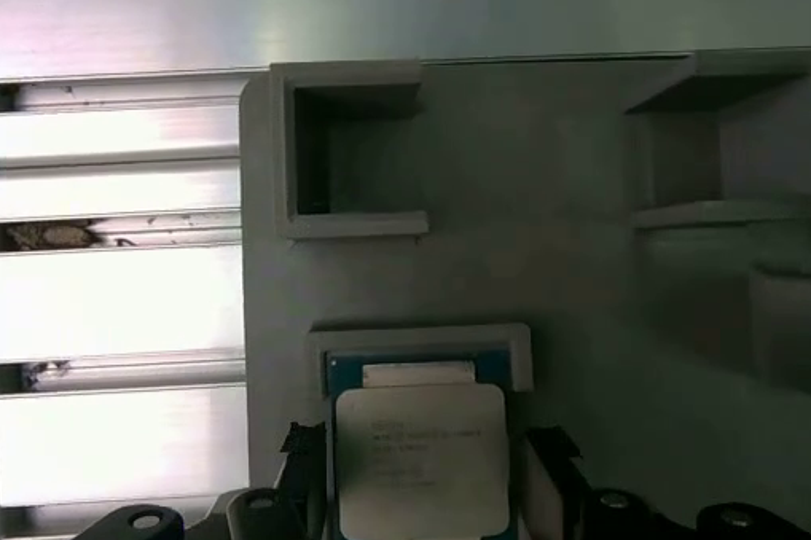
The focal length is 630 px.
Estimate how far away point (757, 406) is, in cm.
17.5
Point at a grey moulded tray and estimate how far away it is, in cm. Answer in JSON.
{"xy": [736, 129], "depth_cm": 16.8}
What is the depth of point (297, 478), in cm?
12.1
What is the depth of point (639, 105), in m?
0.17
